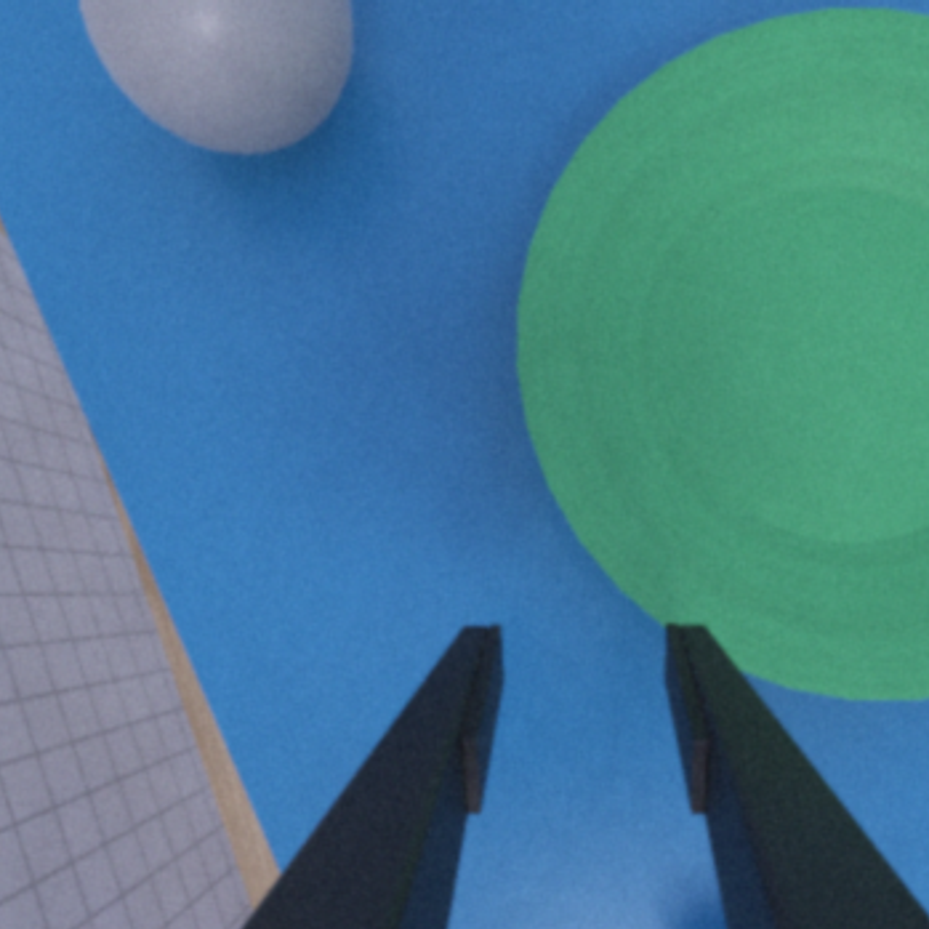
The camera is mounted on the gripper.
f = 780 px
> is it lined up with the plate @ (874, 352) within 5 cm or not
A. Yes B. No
B
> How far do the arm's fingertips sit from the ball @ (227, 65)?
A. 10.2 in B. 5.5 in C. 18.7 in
B
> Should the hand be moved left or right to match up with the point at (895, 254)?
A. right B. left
A
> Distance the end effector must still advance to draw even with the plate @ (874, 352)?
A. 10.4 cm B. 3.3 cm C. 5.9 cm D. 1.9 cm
C
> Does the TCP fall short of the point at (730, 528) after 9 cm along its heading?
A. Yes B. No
B
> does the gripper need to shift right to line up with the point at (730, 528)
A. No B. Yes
B
